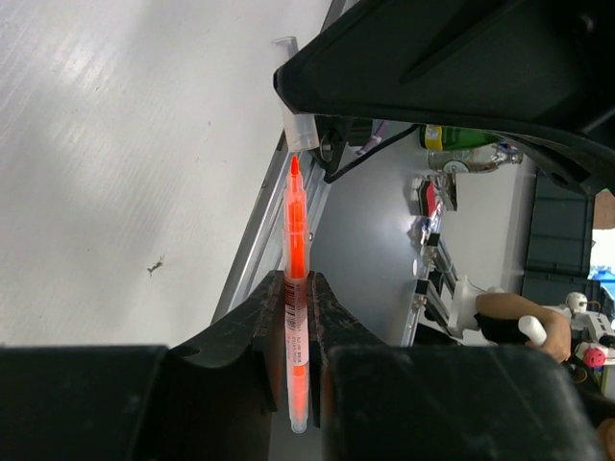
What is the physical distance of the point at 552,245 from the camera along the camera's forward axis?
2.23m

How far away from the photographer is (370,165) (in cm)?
54.8

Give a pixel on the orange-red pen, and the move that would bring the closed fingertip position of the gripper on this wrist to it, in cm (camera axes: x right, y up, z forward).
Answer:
[295, 221], offset (0.1, 2.1, -2.1)

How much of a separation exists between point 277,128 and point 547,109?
0.926 ft

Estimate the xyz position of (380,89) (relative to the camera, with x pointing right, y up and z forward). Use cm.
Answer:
(2.0, 4.1, 10.5)

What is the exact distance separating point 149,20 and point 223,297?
0.21 metres

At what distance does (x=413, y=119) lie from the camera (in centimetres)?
10.8

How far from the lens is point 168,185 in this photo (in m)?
0.26

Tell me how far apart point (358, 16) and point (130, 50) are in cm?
18.9

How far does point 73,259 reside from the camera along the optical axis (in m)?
0.21

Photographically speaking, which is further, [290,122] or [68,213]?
[68,213]

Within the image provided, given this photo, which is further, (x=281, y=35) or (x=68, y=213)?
(x=281, y=35)

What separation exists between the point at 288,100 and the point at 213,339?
6.8cm

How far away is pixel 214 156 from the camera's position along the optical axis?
0.30 meters

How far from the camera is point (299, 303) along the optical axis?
0.14 m

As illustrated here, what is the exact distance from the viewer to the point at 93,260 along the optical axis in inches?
8.80

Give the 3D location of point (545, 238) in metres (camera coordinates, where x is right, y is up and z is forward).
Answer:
(1.422, -0.015, 2.255)

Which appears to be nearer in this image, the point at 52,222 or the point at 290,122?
the point at 290,122
